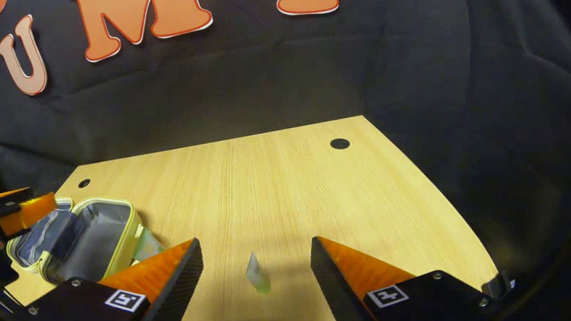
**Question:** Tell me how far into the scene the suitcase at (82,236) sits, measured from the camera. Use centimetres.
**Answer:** 36.1cm.

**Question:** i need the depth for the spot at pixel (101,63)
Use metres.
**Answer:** 0.414m.

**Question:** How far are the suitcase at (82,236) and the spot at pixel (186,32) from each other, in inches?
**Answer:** 24.2in.

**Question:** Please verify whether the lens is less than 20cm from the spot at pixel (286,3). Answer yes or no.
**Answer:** No.

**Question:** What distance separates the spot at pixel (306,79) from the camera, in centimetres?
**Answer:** 59.2cm.

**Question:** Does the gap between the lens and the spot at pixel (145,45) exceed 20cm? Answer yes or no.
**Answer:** Yes.

